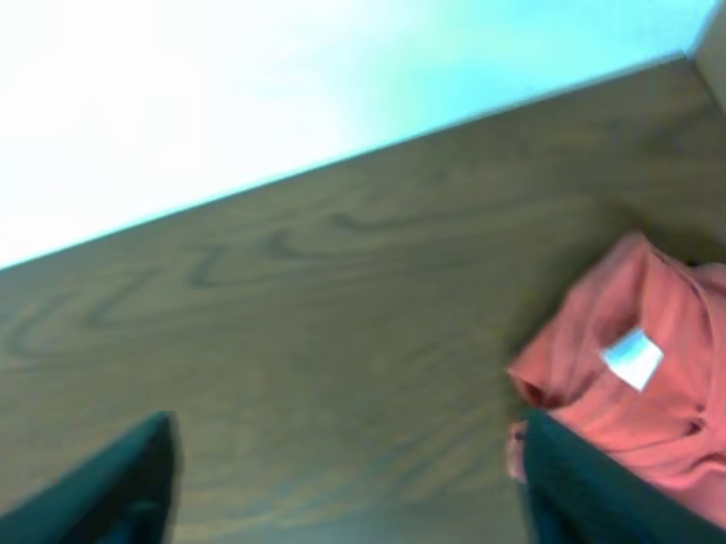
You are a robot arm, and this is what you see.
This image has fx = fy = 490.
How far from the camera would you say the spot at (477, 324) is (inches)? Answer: Roughly 18.0 inches.
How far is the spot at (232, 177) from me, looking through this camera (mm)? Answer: The camera is 535 millimetres from the spot at (232, 177).
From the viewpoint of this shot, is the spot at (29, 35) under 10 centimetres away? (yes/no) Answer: No
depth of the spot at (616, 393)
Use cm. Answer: Roughly 32.9 centimetres.
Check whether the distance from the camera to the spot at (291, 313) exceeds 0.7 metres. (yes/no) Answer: No
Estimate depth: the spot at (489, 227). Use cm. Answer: I'd say 48.6 centimetres.
